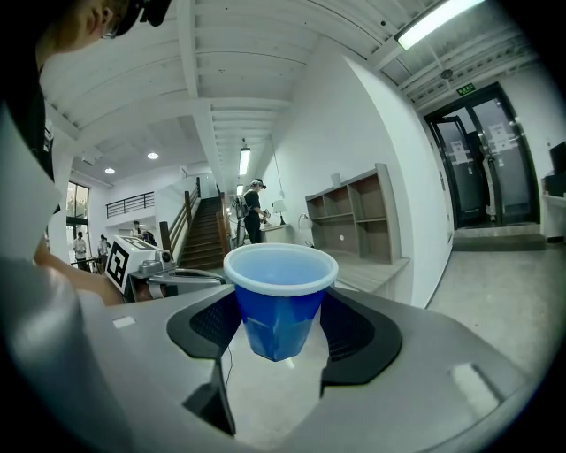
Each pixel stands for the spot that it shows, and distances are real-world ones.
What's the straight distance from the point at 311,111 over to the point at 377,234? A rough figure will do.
5 feet.
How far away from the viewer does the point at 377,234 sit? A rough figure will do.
3 feet.
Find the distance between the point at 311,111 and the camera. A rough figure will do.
4 feet.
